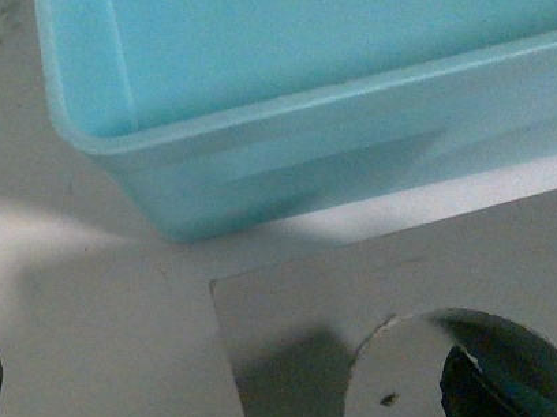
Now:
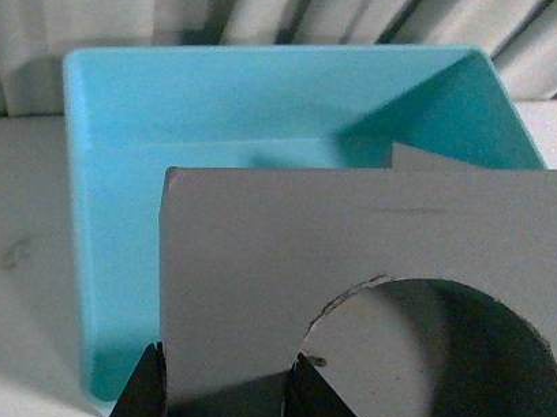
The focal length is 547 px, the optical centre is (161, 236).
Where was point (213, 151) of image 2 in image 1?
out of view
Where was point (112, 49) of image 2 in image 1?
out of view
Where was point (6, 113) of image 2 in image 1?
out of view
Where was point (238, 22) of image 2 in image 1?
out of view
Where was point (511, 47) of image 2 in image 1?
out of view
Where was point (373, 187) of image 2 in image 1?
moved
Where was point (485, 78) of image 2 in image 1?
out of view
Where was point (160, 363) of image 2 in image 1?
on the gripper
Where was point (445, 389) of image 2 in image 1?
moved
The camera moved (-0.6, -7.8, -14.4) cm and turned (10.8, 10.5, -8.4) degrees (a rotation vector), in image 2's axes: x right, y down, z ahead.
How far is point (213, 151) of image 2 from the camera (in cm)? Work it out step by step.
Same point in image 1: out of view, so can't triangulate
Depth by eye ~ 46.4 cm
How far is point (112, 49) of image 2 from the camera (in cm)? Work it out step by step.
Same point in image 1: out of view, so can't triangulate
Depth by eye ~ 36.9 cm
